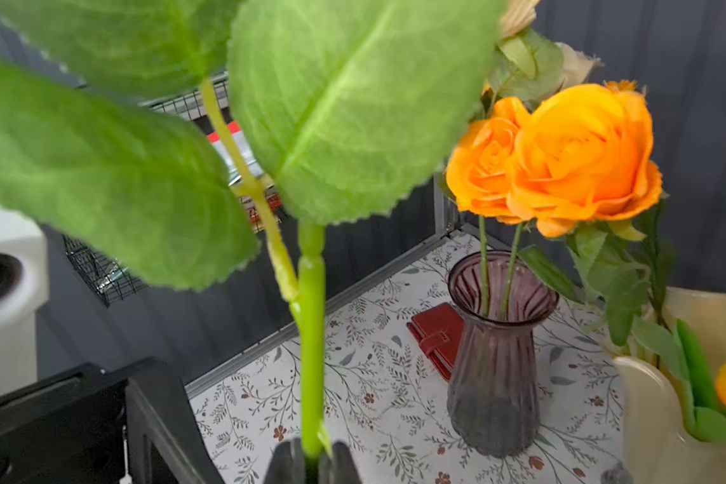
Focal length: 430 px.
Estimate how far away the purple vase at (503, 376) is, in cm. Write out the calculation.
Actual size ≈ 22.2 cm
Edges: (503, 251), (503, 456)
Size in the image = 456 - 251 = 205 px
Depth = focal length · actual size / size in the image = 430 · 22.2 / 205 = 46.6 cm
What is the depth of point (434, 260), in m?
0.77
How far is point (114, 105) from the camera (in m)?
0.06
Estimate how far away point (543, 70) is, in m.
0.26
